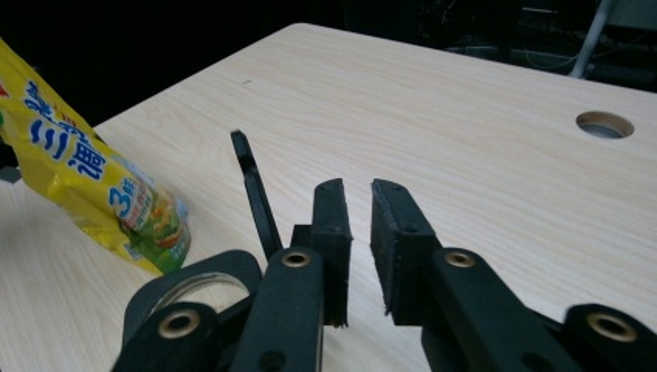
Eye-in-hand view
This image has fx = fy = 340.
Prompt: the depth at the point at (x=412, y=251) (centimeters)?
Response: 7.6cm

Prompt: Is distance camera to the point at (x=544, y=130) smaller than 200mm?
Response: no

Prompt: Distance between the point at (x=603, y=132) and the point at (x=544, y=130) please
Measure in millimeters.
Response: 54mm

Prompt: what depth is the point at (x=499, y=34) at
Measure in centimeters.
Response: 151.6cm

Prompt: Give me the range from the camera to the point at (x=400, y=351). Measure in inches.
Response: 8.7in

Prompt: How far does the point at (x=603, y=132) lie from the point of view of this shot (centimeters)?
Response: 34.1cm

